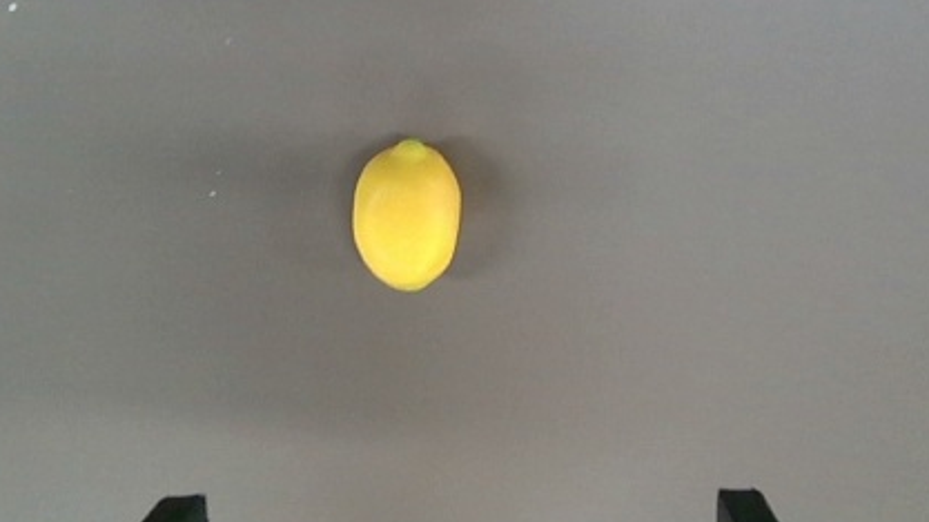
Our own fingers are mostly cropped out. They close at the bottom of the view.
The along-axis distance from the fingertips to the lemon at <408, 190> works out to 33 centimetres.
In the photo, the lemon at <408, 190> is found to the left of the gripper.
